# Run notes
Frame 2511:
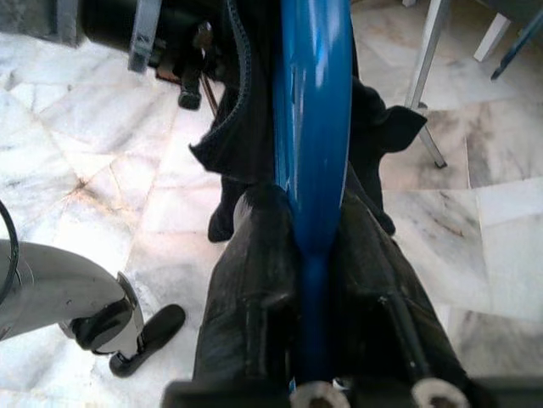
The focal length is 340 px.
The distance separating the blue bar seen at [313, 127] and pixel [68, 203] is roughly 1139 mm.
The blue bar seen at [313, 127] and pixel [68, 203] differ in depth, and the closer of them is the blue bar seen at [313, 127].
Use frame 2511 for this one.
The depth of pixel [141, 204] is 1001 mm.
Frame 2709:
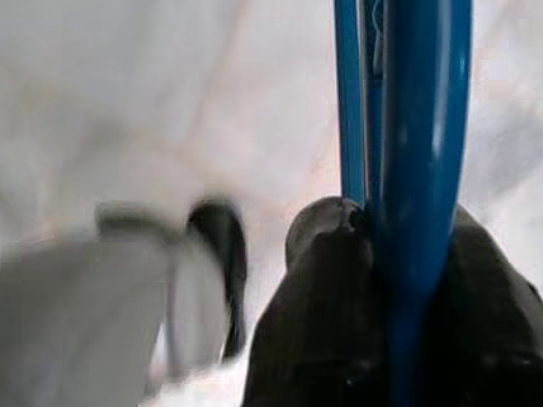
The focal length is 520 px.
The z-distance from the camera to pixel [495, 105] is 625 mm.
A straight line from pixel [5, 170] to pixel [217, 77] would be 272 mm long.
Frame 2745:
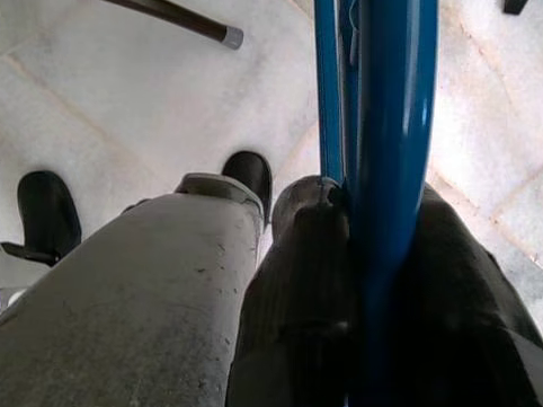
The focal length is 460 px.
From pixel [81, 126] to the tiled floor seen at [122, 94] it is 70 mm.
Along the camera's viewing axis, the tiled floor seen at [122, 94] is 599 mm out.
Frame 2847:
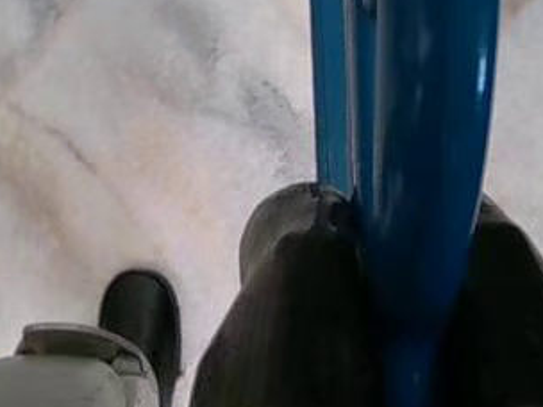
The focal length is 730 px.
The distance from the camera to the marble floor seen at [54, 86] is 615 mm.
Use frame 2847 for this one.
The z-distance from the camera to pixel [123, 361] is 362 mm.
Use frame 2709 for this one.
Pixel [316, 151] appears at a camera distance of 620 mm.
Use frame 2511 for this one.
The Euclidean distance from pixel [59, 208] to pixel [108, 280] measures 723 mm.
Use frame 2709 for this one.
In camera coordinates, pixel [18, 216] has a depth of 624 mm.
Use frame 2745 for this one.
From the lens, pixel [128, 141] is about 606 mm away.
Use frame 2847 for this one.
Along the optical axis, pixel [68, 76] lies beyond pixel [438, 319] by 550 mm.
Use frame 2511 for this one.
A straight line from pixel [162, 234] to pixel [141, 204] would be 126 mm long.
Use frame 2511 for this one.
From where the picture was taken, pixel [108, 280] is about 429 mm away.
